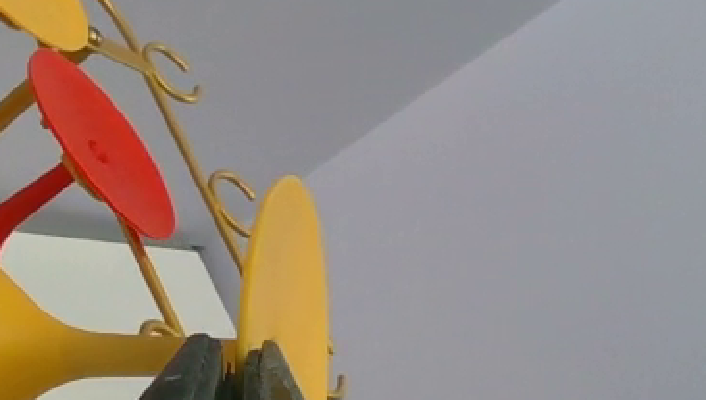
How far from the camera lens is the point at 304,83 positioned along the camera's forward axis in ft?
2.81

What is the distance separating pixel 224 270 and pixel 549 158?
437 mm

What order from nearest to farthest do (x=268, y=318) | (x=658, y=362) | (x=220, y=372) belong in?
(x=220, y=372)
(x=268, y=318)
(x=658, y=362)

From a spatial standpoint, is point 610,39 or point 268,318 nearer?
point 268,318

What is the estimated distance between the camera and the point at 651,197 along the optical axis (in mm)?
915

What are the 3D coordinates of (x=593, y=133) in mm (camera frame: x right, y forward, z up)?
(259, 948, 70)

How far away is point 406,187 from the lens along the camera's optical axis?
102.1cm

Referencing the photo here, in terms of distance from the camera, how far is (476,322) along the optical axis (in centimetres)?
96.5

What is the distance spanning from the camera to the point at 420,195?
101.2cm

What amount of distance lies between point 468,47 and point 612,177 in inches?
8.42

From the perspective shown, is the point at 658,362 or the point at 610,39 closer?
the point at 658,362

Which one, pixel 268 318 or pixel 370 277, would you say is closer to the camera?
pixel 268 318

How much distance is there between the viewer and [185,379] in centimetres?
11.5

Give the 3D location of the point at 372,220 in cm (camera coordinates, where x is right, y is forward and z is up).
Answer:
(2.0, 103.1, -2.6)

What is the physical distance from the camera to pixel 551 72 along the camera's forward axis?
975 mm

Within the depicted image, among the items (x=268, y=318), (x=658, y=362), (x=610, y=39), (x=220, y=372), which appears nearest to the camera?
(x=220, y=372)

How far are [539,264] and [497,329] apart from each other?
0.09m

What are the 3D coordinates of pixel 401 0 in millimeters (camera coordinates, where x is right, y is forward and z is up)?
(42, 809, 186)

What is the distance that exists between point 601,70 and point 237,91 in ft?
1.34

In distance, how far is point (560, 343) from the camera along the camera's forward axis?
0.93 m

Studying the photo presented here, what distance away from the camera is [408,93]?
3.278 feet

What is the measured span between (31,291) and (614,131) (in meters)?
0.63

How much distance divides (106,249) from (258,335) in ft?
2.58
